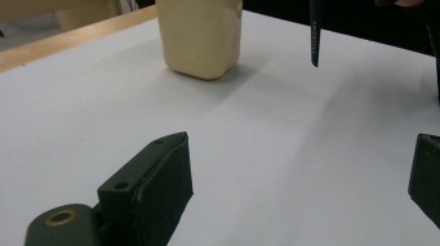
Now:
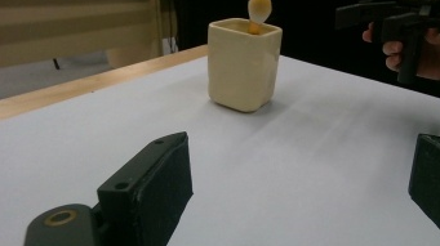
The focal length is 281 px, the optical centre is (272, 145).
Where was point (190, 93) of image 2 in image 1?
[144, 61]
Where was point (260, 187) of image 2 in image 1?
[226, 167]
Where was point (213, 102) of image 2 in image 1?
[171, 70]
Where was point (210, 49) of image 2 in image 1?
[160, 8]
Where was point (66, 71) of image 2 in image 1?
[12, 38]
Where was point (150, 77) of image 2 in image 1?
[96, 44]
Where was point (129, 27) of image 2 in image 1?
out of view
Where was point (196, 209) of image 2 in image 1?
hidden
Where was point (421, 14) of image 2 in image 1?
out of view
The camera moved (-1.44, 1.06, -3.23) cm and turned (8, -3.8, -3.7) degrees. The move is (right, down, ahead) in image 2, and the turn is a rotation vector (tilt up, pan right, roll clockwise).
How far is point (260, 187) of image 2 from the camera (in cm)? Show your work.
Same point in image 1: (226, 167)
Lens distortion: small
Corrected for the turn = (226, 167) rotated by (-8, 3.8, 3.7) degrees = (242, 204)
Parallax in x = 242 - 260 = -18 px
Pixels from centre = 242 - 272 = -30 px
Depth = (focal length * move right - pixels from centre * move ahead) / parallax = (281 * (-1.44) - (-30) * (-3.23)) / (-18) = (-404.64 - 96.9) / (-18) = -501.54 / (-18) = 27.9 cm
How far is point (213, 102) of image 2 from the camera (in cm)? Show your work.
Same point in image 1: (171, 70)
Lens distortion: small
Corrected for the turn = (171, 70) rotated by (-8, 3.8, 3.7) degrees = (198, 106)
Parallax in x = 198 - 213 = -15 px
Pixels from centre = 198 - 272 = -74 px
Depth = (focal length * move right - pixels from centre * move ahead) / parallax = (281 * (-1.44) - (-74) * (-3.23)) / (-15) = (-404.64 - 239.02) / (-15) = -643.66 / (-15) = 42.9 cm
